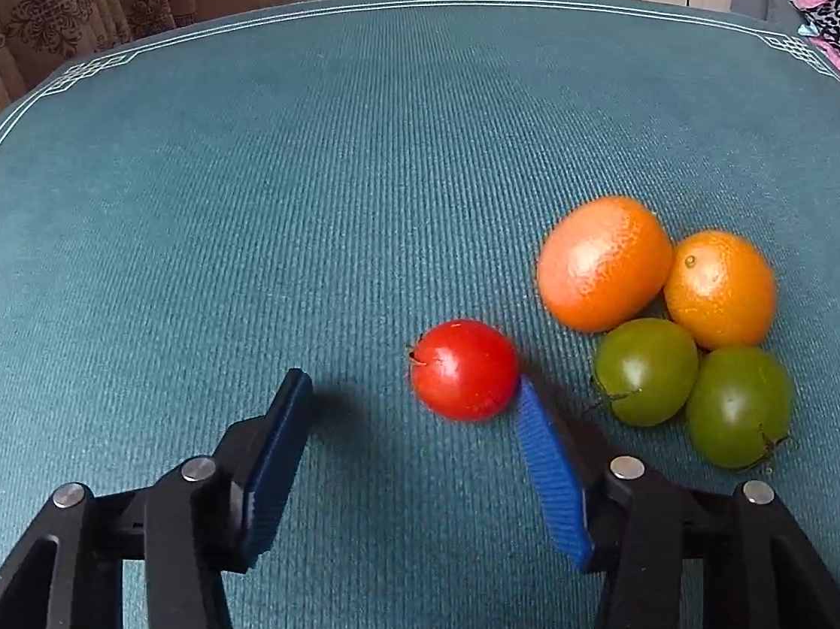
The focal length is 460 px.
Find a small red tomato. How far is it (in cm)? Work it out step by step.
Pixel: (462, 367)
Opposite edges: (410, 370), (518, 370)
Size in pixels = 518 − 410 = 108 px
Real size ≈ 2.7 cm
Depth = focal length × real size / size in pixels = 460 × 2.7 / 108 = 11.5 cm
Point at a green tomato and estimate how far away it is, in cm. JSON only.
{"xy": [646, 367], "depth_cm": 10.4}
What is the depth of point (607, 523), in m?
0.07
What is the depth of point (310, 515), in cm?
10.5
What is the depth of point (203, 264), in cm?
15.6
